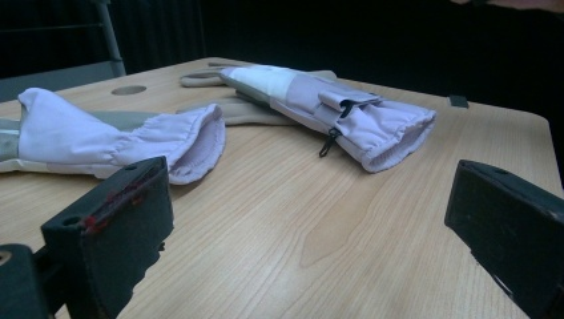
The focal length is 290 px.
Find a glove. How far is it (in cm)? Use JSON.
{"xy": [378, 128], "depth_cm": 24.5}
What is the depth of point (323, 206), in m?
0.206
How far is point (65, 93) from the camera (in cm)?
42.6
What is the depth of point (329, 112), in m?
0.265
